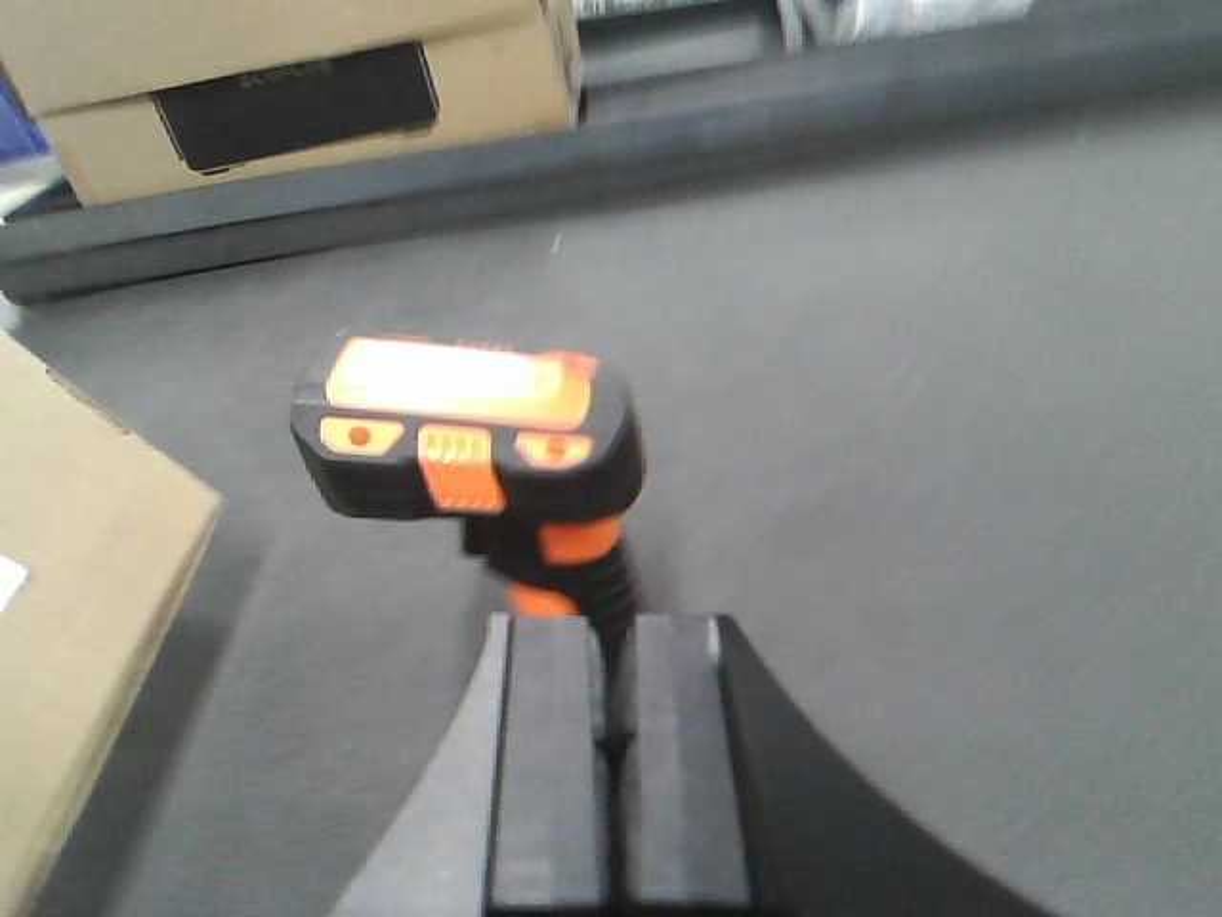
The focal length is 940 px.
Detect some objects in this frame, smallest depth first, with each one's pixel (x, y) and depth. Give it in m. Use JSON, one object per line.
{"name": "black and orange scanner", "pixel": [539, 461], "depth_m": 0.276}
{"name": "cardboard box", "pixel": [104, 535], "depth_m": 0.395}
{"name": "cardboard box", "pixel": [132, 98], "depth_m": 0.846}

